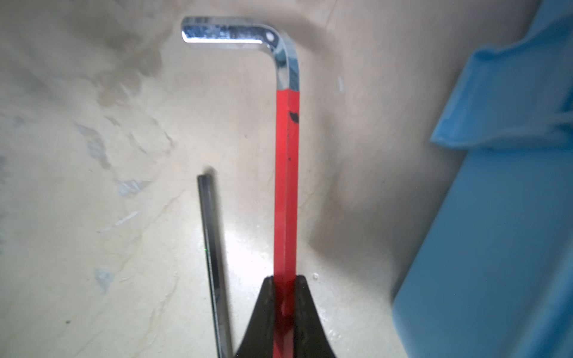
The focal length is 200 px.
Need depth of the point at (110, 220) from the camera. Measure in centimetres. A rough figure will do. Answer: 15cm.
Quick one: depth of the point at (374, 261)? Measure in centimetres. A rough figure will do. Answer: 12cm.
What's the camera depth reading for the point at (458, 313)? Measure in centimetres. A rough figure will do. Answer: 8cm.
What's the range from the camera to the point at (375, 159)? Measure in centimetres. A rough figure will do. Answer: 12cm.
I'd like the distance from the camera to the point at (155, 143). Measure in centimetres. A rough figure will do. Answer: 14cm.
Depth to the point at (193, 146), please. Measure in centimetres. A rough figure will do. Answer: 14cm.
Camera distance of the point at (338, 338)? Measure in centimetres. A rough figure will do. Answer: 13cm.
